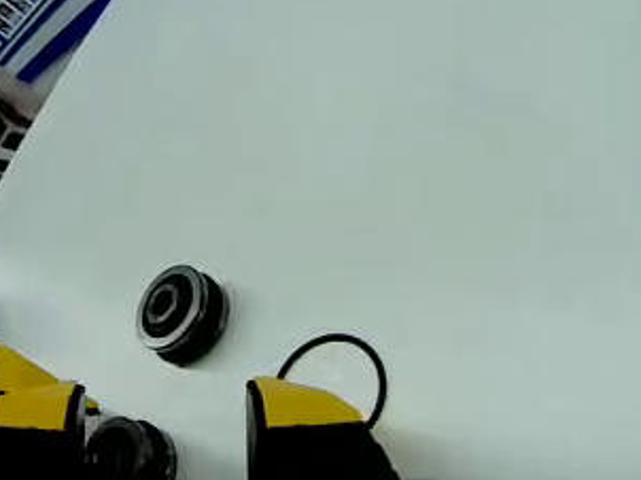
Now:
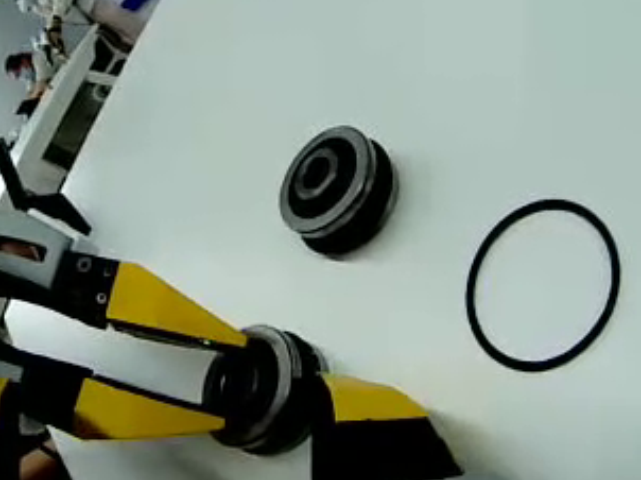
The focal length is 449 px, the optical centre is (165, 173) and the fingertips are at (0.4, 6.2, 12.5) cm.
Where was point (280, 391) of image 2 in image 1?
[135, 465]
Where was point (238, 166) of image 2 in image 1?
[102, 274]
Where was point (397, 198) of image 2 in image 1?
[228, 319]
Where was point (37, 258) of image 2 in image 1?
out of view
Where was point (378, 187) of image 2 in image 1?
[210, 315]
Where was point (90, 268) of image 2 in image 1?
out of view
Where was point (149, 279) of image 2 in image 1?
[19, 359]
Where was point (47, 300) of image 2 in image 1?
out of view
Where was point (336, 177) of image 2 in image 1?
[176, 307]
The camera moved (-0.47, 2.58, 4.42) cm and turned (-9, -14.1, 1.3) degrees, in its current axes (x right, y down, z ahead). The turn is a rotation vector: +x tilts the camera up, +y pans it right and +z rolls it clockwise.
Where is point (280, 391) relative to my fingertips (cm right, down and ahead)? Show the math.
Match in image 1: (135, 465)
Lens distortion: too large to triangulate
Depth by eye ≈ 11.5 cm
Right of the camera ≈ 3.3 cm
Down from the camera ≈ 6.3 cm
From the fingertips = (right, down, depth) - fingertips = (3.3, 6.3, 11.5) - (0.4, 6.2, 12.5) = (2.9, 0.1, -1.0) cm
Between the fingers? maybe
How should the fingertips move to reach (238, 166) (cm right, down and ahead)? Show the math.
Match in image 1: (102, 274)
Lens distortion: too large to triangulate
Depth by eye ≈ 23.9 cm
Right of the camera = (x - centre x) · depth / focal length = (238 - 165) · 23.9 / 449 = 3.9 cm
Down from the camera = (y - centre y) · depth / focal length = (166 - 173) · 23.9 / 449 = -0.4 cm
From the fingertips = (right, down, depth) - fingertips = (3.9, -0.4, 23.9) - (0.4, 6.2, 12.5) = (3.5, -6.6, 11.4) cm
Between the fingers? no
